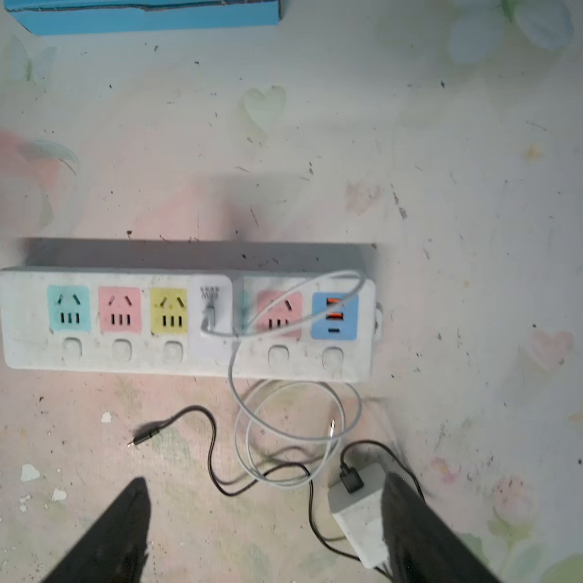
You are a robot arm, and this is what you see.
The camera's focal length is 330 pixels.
> fingertips to the power strip at (98, 320) under 6 in?
No
